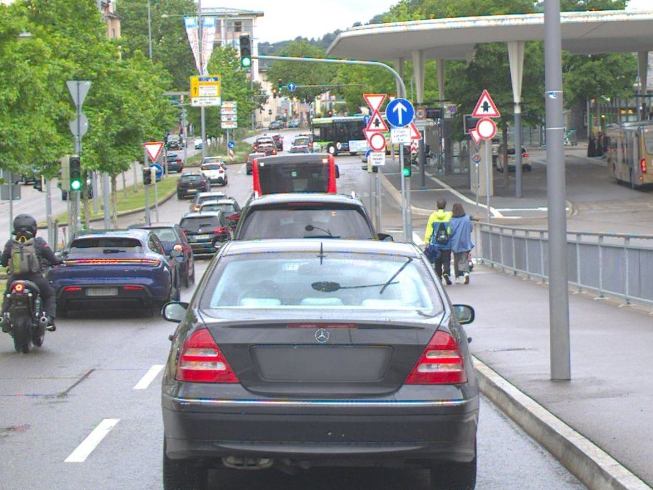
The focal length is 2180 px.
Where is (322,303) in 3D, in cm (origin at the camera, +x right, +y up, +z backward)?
(-2, -30, -1137)

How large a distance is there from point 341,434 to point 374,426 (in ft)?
0.57

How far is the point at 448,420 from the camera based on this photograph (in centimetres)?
1080

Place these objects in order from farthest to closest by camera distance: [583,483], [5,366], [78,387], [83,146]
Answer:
1. [83,146]
2. [5,366]
3. [78,387]
4. [583,483]

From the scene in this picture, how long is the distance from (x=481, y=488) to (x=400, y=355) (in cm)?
79

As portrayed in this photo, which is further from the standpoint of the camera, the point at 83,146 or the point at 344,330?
the point at 83,146

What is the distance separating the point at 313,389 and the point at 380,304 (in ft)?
3.25

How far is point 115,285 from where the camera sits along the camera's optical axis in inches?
1296

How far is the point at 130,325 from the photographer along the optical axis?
30417 millimetres

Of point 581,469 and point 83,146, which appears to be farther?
point 83,146

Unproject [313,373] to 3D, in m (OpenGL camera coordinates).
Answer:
(-0.07, -0.64, -10.88)

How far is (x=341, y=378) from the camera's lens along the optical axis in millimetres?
10829

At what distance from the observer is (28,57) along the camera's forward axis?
42.5m

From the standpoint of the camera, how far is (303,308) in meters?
11.1

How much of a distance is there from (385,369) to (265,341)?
0.61 m

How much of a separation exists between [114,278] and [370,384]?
22.6 m

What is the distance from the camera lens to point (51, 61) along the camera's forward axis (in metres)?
50.9

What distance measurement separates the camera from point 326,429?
423 inches

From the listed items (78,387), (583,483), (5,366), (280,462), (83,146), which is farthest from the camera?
(83,146)

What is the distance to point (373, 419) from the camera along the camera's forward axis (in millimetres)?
10731

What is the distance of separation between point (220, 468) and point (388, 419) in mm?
1138

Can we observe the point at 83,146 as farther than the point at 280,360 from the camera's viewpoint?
Yes

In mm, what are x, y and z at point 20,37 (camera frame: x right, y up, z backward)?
(-6073, 4074, -43248)
